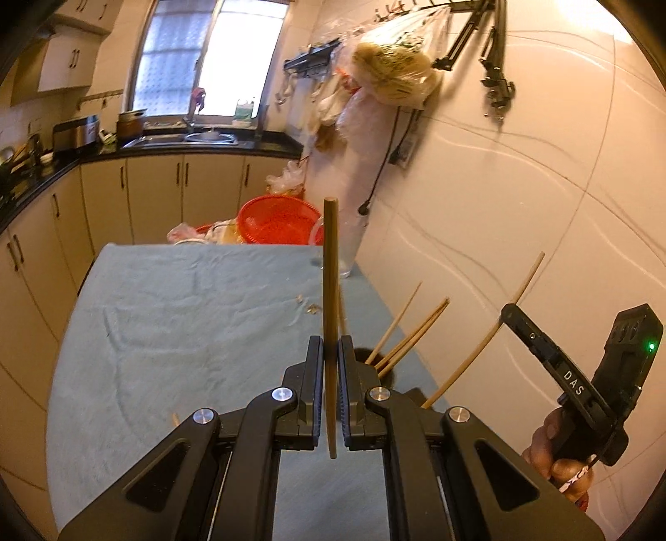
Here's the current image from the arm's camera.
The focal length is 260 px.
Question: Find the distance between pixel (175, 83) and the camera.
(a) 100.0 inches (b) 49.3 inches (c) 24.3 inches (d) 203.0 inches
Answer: b

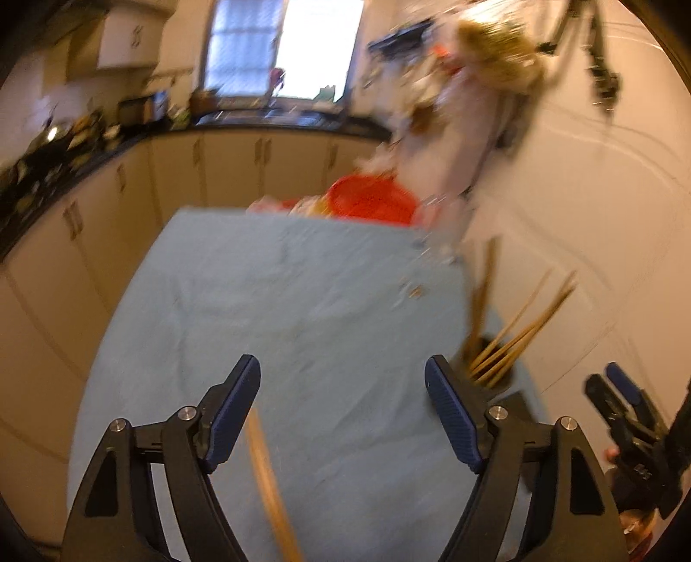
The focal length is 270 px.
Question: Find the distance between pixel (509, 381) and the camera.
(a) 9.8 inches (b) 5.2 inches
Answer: a

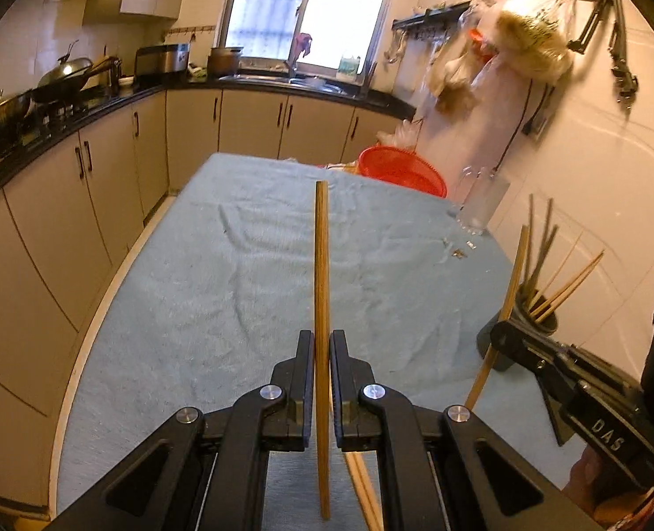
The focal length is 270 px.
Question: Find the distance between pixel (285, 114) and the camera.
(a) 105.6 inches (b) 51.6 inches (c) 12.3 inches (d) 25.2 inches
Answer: b

